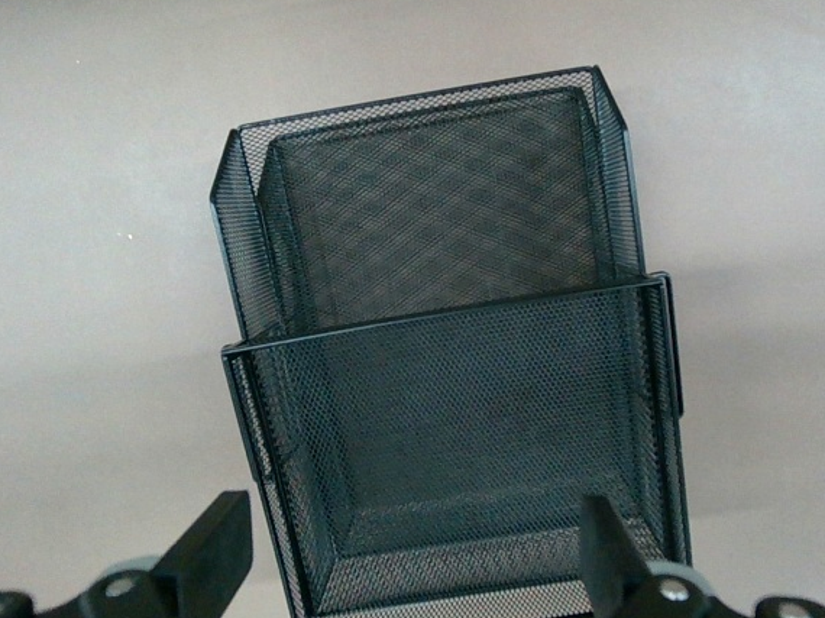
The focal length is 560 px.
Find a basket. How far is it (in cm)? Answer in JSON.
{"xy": [385, 429], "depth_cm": 46.9}
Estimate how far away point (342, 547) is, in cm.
43.1
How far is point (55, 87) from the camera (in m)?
0.433
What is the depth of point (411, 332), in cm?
45.6
